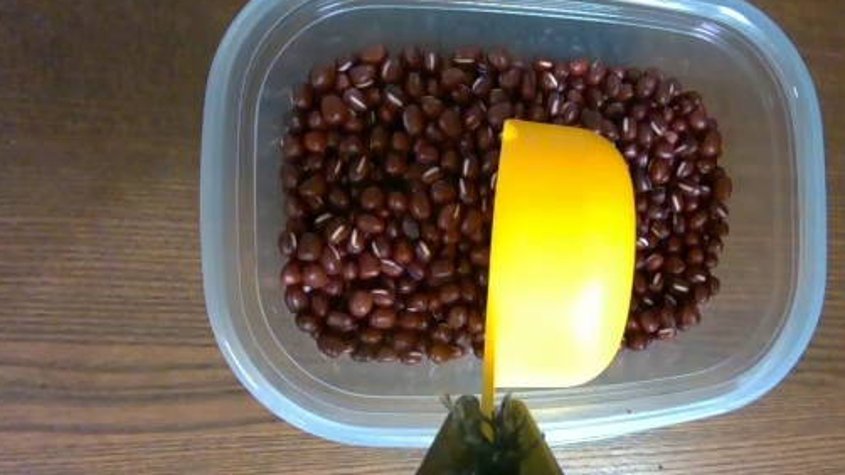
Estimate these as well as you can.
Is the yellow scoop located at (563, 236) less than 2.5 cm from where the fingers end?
no
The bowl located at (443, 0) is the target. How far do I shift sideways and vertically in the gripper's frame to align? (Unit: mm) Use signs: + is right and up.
[-14, 65]
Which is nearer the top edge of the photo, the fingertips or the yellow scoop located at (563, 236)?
the yellow scoop located at (563, 236)
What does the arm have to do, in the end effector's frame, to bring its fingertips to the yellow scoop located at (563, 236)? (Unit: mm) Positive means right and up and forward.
[12, 27, 20]
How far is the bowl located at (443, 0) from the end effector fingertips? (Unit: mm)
102
